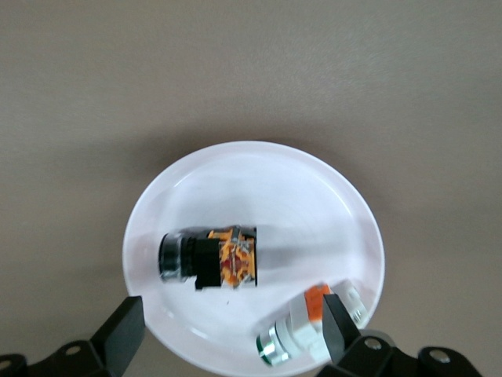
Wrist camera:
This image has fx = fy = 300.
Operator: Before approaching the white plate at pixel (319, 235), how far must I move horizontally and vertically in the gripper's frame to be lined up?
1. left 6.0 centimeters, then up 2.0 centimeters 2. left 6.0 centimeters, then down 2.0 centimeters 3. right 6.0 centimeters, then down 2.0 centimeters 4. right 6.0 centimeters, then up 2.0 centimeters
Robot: 4
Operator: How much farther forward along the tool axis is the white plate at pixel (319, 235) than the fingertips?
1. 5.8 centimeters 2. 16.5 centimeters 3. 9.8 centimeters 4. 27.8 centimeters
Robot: 1
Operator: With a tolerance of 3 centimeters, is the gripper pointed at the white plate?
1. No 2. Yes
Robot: 1
